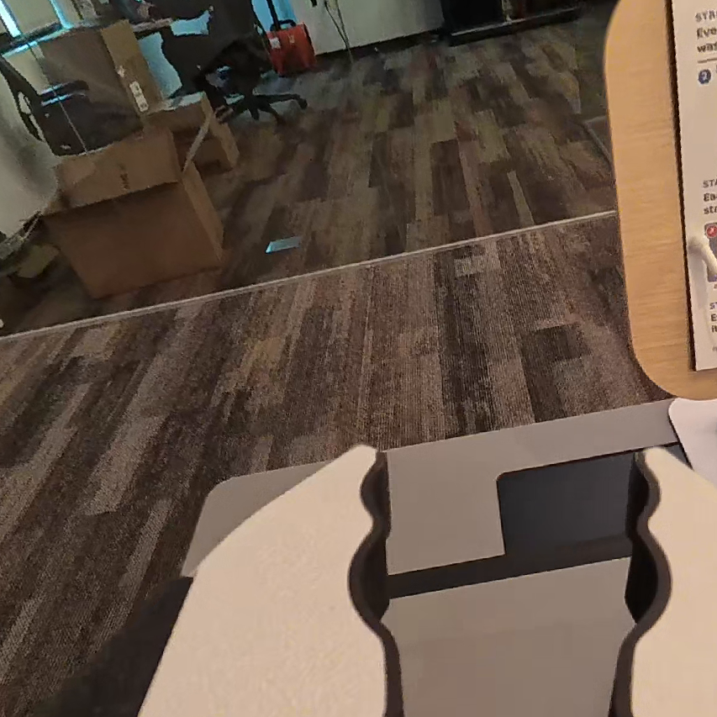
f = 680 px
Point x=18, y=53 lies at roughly 509.3 cm from the camera.
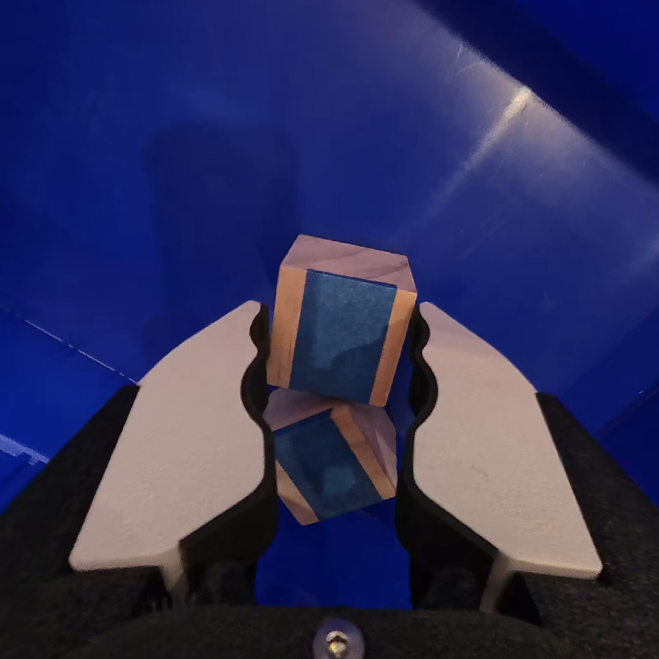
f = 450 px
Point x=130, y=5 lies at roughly 13.7 cm from the camera.
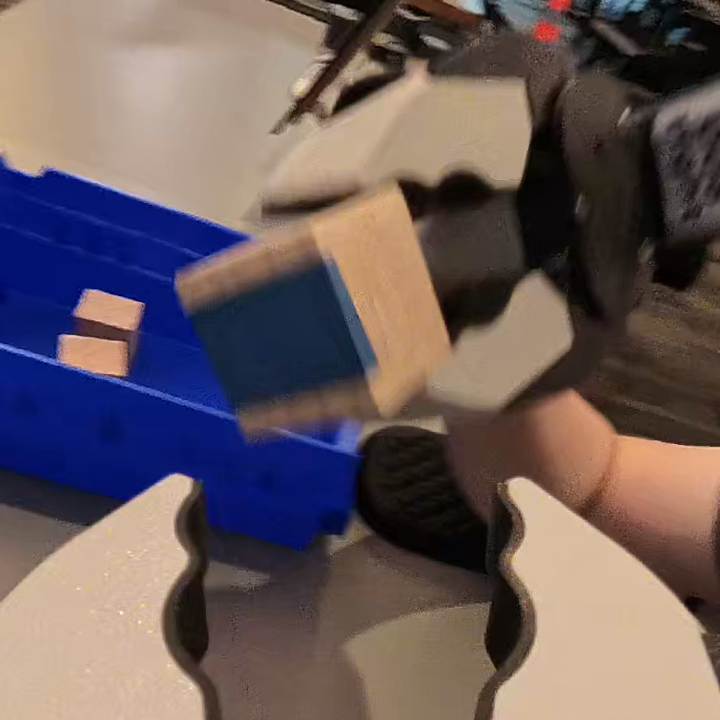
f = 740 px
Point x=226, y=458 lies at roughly 42.8 cm from the camera.
